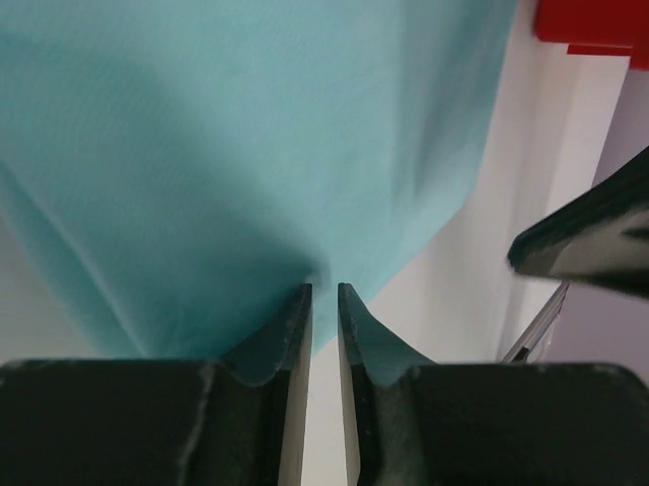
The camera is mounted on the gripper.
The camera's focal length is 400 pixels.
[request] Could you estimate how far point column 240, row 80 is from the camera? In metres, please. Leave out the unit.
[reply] 0.115
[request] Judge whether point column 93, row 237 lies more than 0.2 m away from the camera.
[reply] No.
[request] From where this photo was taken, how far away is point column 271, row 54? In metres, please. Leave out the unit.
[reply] 0.120
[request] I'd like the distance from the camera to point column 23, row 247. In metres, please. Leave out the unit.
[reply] 0.091
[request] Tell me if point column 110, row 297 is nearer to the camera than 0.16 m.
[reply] Yes.
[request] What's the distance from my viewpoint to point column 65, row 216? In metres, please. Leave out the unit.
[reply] 0.092
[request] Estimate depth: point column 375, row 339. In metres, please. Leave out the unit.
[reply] 0.092
